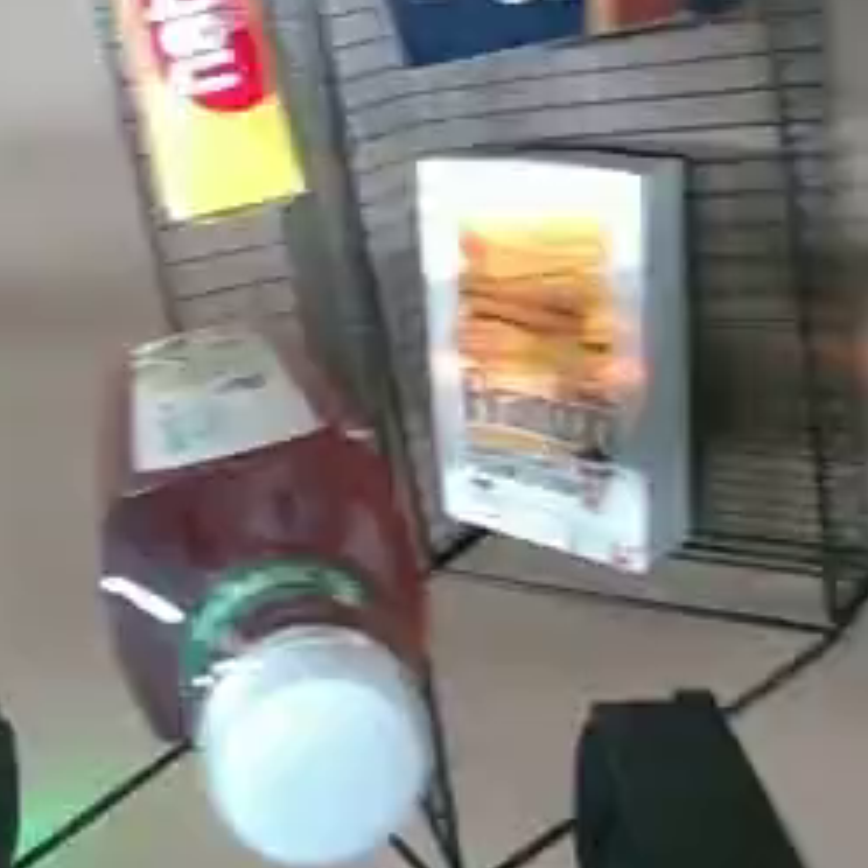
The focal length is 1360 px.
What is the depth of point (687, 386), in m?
0.53
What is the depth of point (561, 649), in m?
0.62
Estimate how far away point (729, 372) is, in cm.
52.8
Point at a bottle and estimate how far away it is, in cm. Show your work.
Location: (260, 558)
Opposite edges: (107, 602), (425, 594)
Apparent span = sqrt((425 - 107)**2 + (602 - 594)**2) = 318 px
Actual span ~ 7.4 cm
Distance = focal length * actual span / apparent span = 1360 * 7.4 / 318 = 31.6 cm
